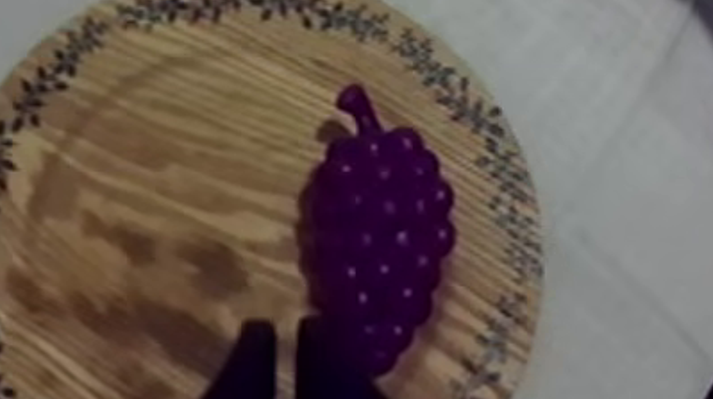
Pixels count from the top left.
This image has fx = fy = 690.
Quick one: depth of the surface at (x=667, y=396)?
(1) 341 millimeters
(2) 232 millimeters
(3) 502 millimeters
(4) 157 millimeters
1
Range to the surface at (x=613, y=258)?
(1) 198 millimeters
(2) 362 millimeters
2
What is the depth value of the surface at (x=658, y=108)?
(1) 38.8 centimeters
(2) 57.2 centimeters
1
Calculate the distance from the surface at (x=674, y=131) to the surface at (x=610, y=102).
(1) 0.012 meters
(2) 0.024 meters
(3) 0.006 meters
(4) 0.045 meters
4
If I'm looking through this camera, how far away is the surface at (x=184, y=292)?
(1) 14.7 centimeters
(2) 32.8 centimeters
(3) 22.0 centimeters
2
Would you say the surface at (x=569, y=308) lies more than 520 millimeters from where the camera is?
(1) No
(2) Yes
1
